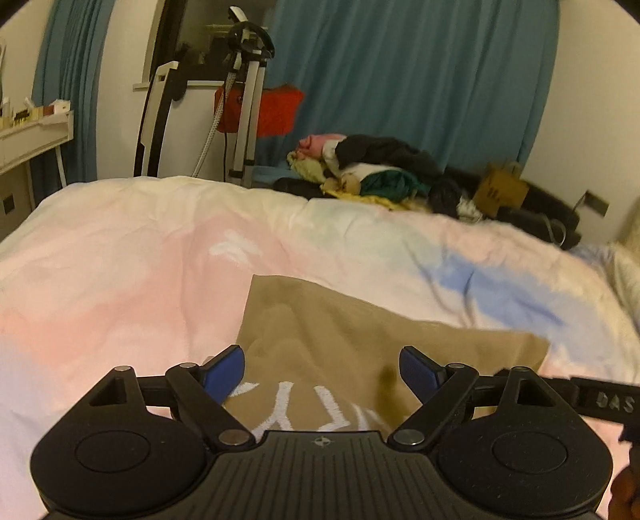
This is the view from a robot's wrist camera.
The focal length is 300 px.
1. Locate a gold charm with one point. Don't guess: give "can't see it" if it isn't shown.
can't see it
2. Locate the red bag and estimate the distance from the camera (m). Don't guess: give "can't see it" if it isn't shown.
x=276, y=110, 0.988 m
